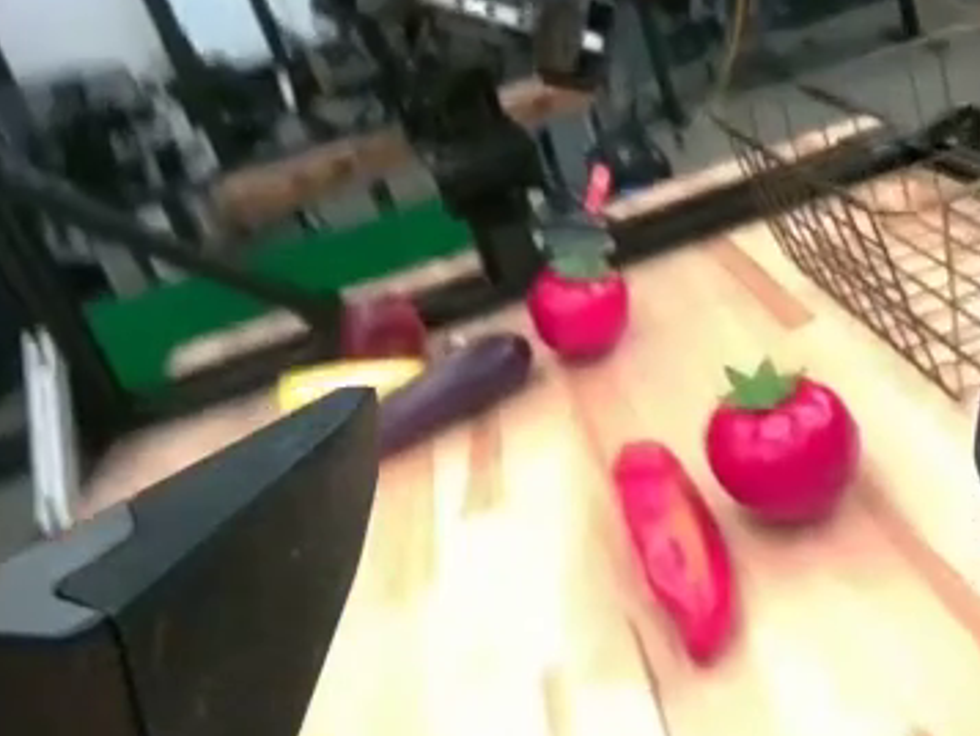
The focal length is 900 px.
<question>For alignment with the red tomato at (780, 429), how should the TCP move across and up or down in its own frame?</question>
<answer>6.1cm right and 14.2cm down</answer>
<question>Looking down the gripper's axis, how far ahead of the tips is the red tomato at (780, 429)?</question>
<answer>24.6cm</answer>
